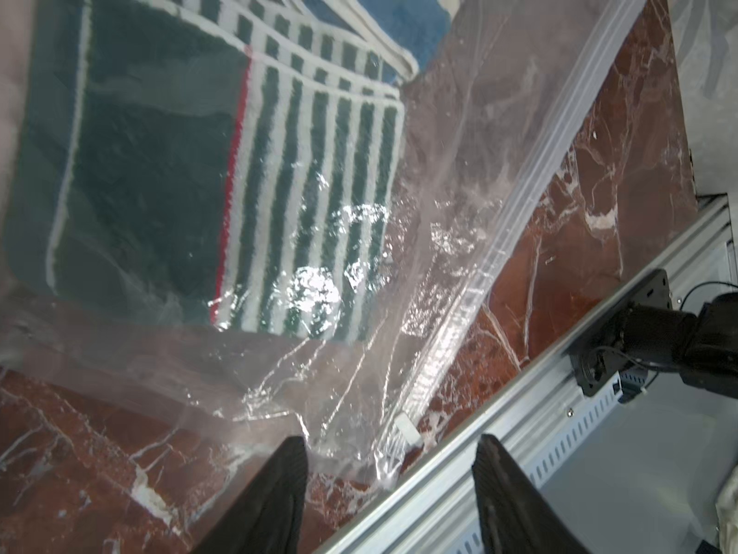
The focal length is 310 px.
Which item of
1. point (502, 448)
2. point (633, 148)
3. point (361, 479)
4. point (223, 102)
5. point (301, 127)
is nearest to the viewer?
point (502, 448)

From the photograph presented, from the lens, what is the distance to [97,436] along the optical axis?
20.1 cm

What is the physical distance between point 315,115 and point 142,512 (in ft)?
0.849

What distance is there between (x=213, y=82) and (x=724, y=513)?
0.928 m

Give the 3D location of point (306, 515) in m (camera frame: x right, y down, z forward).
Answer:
(-0.049, 0.177, 0.252)

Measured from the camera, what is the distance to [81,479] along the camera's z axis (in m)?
0.201

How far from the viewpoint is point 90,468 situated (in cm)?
20.2

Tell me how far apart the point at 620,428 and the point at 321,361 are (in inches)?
16.82

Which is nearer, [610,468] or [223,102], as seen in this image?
[223,102]

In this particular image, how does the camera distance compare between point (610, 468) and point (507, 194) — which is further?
point (610, 468)

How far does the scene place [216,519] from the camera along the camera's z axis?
229mm

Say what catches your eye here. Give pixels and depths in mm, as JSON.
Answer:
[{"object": "small white slider clip", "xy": [407, 428], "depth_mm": 279}]

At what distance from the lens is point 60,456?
0.196 m

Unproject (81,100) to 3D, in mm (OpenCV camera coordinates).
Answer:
(-118, -68, 136)

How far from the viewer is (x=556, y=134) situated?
12.60 inches

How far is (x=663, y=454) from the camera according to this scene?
0.445 m

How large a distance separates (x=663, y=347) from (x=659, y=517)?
12.82 inches

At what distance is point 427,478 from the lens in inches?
11.45
